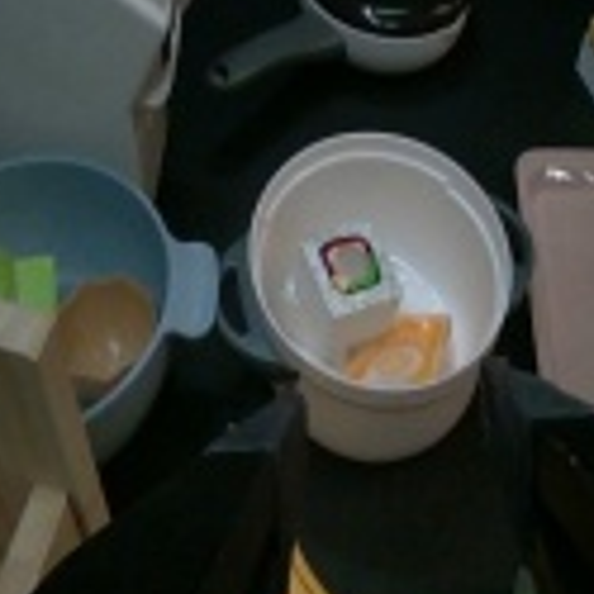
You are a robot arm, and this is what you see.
Calculate the distance from pixel [125, 344] to pixel [368, 354]. Answer in cm. Reply in plain English. My estimate is 11.4 cm.
Looking from the camera, how much further away is pixel [358, 7] than pixel [368, 354], in cm? Reply in plain English. It's 13.1 cm farther away.
What's the depth to pixel [64, 192], in cm? Reply in plain English. About 38.2 cm.
Judging by depth only, is pixel [220, 163] nearer to the viewer than pixel [354, 254]? No.
Estimate depth: pixel [344, 206]. Answer in cm. Reply in plain English. Around 39.2 cm.
What is the distance between the camera and pixel [125, 344], in cm? Reply in plain English. Somewhere near 35.9 cm.
